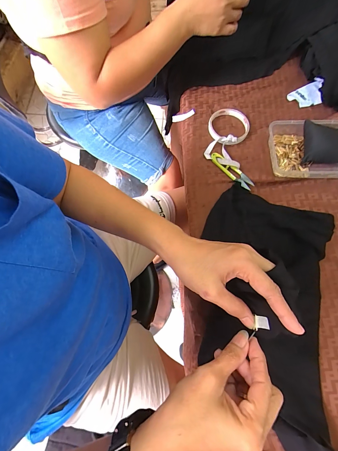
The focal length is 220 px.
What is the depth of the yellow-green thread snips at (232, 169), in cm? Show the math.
Opposite edges: (211, 154), (250, 189)
True span ≈ 10.5 cm
Span in pixels = √((250 − 211)² + (189 − 154)²) = 52 px
Distance from the camera = focal length × true span ÷ span in pixels = 220 × 10.5 ÷ 52 = 44.4 cm
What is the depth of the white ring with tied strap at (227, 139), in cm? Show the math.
Opposite edges: (235, 109), (221, 163)
True span ≈ 11.5 cm
Span in pixels = √((235 − 221)² + (163 − 109)²) = 56 px
Distance from the camera = focal length × true span ÷ span in pixels = 220 × 11.5 ÷ 56 = 45.2 cm
